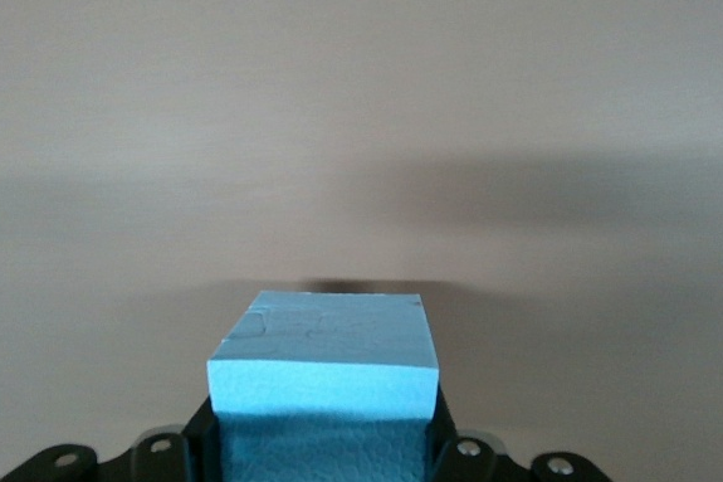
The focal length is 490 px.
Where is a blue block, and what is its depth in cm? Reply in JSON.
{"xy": [323, 381], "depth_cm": 12.9}
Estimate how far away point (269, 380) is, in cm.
12.9
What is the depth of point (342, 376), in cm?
12.8
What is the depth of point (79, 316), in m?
0.214
